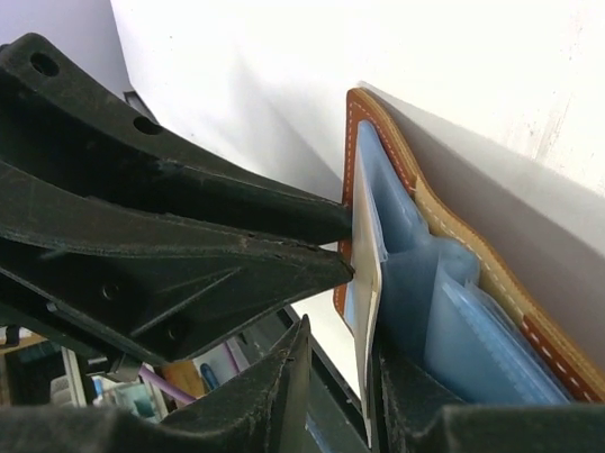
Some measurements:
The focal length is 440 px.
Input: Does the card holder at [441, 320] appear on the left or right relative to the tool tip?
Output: Hmm, right.
